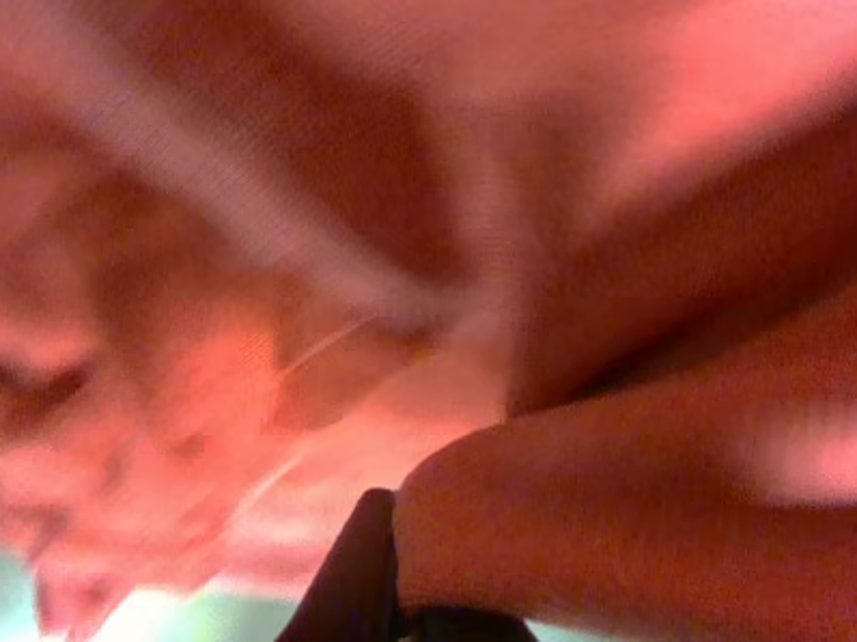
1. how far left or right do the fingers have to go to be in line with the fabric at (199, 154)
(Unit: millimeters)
30 millimeters left.
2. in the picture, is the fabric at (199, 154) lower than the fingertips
No.
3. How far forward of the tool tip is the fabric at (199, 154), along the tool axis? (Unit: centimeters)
2.6 centimeters.
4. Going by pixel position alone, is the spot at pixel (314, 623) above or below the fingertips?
Below.
